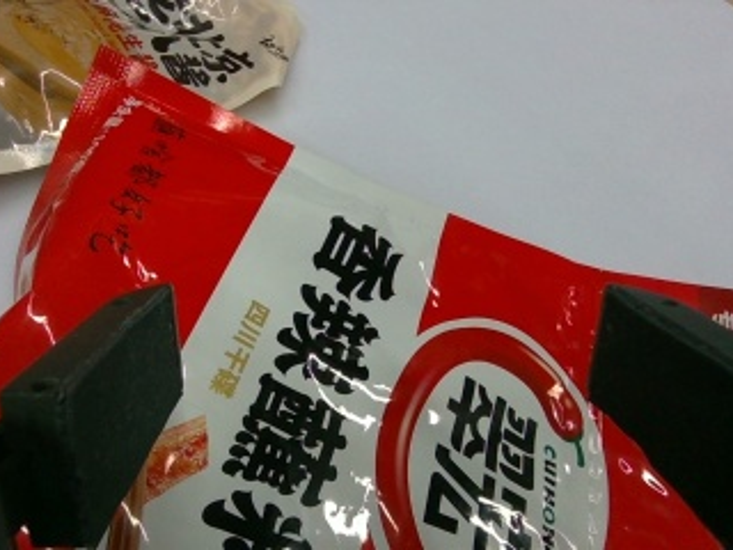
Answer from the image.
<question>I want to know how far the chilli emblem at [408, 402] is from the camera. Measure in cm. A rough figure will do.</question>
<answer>Somewhere near 13 centimeters.</answer>
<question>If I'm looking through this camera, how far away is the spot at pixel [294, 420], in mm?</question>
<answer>122 millimeters or so.</answer>
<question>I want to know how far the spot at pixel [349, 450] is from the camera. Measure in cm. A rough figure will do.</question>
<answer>Around 12 centimeters.</answer>
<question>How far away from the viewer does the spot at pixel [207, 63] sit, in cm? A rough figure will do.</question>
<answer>Roughly 18 centimeters.</answer>
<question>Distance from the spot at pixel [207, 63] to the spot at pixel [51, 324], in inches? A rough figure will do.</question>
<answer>I'd say 5 inches.</answer>
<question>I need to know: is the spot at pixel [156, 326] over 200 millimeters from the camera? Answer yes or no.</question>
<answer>No</answer>
